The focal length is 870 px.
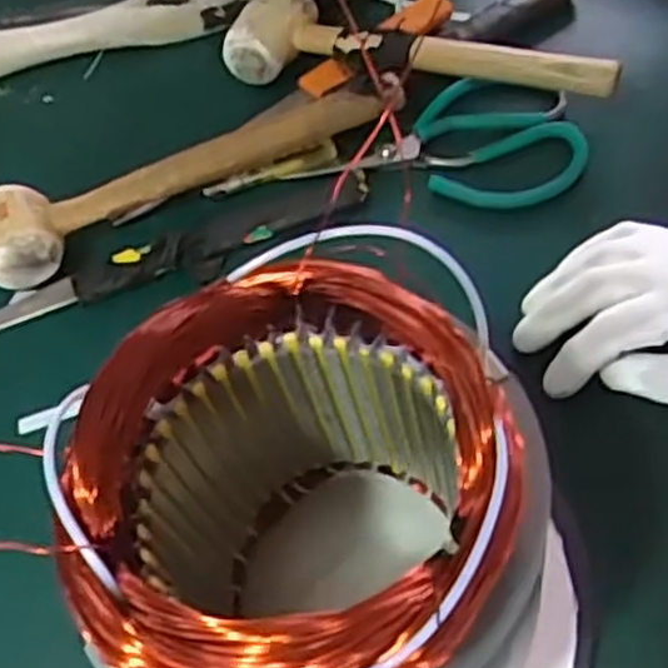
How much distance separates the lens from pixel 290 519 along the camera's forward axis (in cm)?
41.7

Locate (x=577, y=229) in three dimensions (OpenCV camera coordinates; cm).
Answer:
(14.1, -6.1, 49.2)

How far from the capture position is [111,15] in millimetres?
626

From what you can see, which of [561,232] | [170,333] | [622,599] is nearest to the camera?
[170,333]

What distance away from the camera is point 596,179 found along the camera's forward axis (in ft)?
1.683

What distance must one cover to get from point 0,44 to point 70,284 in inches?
8.94

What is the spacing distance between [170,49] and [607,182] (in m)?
0.342

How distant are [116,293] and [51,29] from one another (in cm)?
23.5

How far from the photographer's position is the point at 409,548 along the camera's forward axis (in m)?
0.411

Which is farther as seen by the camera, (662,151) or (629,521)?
(662,151)

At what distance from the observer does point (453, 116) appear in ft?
1.790

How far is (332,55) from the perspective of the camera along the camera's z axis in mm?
579

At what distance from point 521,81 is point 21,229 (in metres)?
0.314

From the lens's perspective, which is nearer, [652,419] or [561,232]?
[652,419]

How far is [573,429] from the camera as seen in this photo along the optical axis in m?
0.431

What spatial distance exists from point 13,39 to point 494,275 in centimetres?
40.2

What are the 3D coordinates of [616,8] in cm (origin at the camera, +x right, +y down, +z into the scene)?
(19.8, -22.9, 58.4)

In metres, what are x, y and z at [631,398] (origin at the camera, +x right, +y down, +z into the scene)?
(0.150, 0.032, 0.431)

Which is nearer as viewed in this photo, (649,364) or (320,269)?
(320,269)

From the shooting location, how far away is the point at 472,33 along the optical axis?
22.90 inches

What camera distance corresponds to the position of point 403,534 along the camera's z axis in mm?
415

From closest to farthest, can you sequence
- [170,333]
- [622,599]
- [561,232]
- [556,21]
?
[170,333], [622,599], [561,232], [556,21]

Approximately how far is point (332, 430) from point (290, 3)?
355 millimetres
